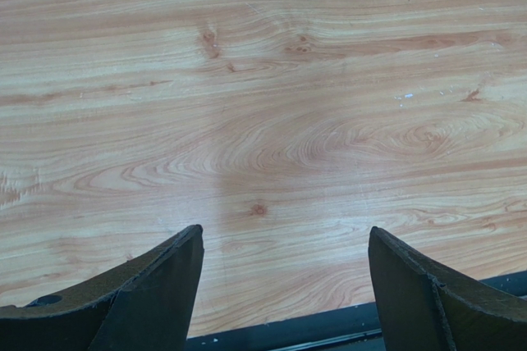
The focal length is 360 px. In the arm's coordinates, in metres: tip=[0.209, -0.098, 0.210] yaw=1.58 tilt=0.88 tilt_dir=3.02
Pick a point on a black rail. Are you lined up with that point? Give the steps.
Black rail: at (343, 335)
Going straight down, the gripper lands at: (256, 207)
Offset right in the picture ≈ 0.096 m
Offset up in the picture ≈ -0.139 m
Picture right, in the arm's axes = (cos(yaw), sin(yaw)) = (cos(1.58), sin(1.58)) = (-0.009, 1.000)
Picture up, in the arm's axes = (-sin(yaw), cos(yaw)) = (-1.000, -0.009)
Move = offset right · picture right + offset up · picture up = 0.096 · (-0.009, 1.000) + (-0.139) · (-1.000, -0.009) = (0.138, 0.097) m
Goal = tip + move = (0.209, -0.098) + (0.138, 0.097) = (0.347, -0.001) m
Distance to move = √(0.138² + 0.097²) = 0.169 m
Lined up (within 0.02 m)? 0.169 ≥ 0.02, so no
